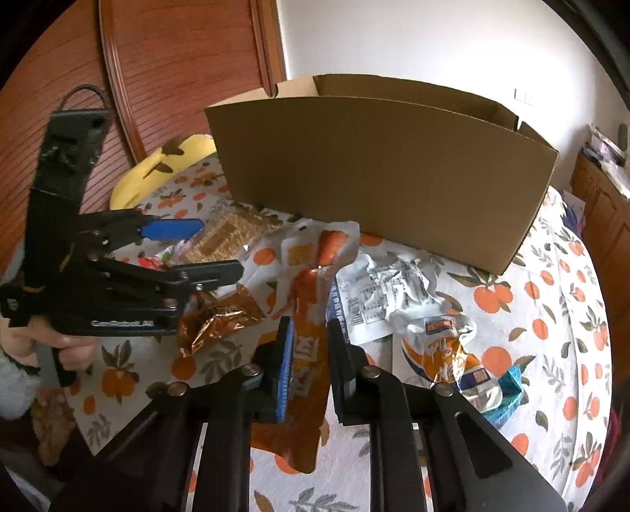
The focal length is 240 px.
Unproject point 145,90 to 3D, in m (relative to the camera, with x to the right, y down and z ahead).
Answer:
(-0.513, -0.534, 0.486)

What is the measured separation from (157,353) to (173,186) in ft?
0.985

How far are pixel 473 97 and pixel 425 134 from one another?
23.5cm

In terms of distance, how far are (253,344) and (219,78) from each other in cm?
100.0

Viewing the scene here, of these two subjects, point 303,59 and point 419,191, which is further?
point 303,59

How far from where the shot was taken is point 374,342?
0.485 ft

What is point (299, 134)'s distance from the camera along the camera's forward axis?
0.170 metres

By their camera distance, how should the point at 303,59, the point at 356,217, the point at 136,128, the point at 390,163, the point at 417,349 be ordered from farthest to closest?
the point at 303,59 → the point at 136,128 → the point at 356,217 → the point at 390,163 → the point at 417,349

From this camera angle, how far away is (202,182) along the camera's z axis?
1.102 feet

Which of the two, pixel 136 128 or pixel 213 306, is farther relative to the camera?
pixel 136 128

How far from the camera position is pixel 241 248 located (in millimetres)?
194

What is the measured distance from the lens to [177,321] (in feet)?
0.351

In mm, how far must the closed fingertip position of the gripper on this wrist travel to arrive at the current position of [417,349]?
68

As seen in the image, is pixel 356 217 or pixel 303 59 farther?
pixel 303 59

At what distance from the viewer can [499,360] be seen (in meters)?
0.119

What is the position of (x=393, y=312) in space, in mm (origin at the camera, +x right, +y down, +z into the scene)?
(54, 34, 148)

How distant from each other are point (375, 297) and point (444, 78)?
74.60 inches

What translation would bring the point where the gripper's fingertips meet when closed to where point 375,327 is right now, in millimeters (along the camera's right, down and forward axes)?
(42, 7, 21)

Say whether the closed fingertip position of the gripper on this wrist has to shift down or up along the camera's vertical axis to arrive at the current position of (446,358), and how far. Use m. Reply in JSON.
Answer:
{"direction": "down", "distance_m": 0.019}

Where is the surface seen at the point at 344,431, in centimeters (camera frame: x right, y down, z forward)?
(2.0, 9.5, 11.0)

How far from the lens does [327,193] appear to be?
0.204 metres

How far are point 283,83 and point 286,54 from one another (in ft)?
6.540

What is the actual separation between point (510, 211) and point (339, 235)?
0.129 metres

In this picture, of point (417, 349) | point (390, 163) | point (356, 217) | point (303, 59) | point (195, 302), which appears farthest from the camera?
point (303, 59)

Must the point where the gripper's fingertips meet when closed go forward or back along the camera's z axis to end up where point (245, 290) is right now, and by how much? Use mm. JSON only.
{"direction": "forward", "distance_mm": 57}

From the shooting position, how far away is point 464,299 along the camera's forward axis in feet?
0.518

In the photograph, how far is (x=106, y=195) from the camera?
0.542 m
